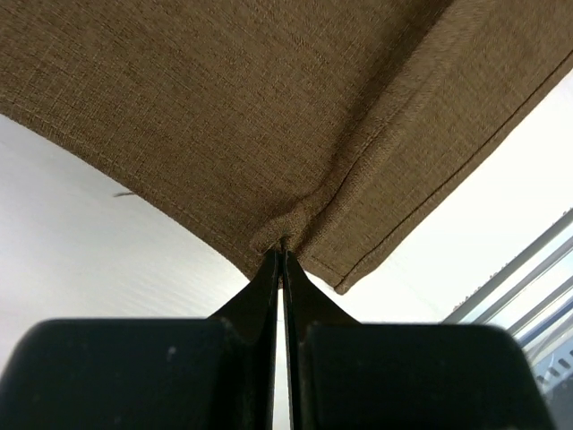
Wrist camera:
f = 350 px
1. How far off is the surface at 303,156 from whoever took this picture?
Roughly 17.4 cm from the viewpoint.
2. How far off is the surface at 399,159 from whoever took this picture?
Roughly 18.2 cm from the viewpoint.
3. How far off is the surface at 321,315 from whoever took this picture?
Roughly 8.2 cm from the viewpoint.
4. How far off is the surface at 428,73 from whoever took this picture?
Roughly 16.5 cm from the viewpoint.
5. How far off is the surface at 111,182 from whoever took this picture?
Roughly 18.1 cm from the viewpoint.
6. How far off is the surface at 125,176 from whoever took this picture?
Roughly 16.3 cm from the viewpoint.
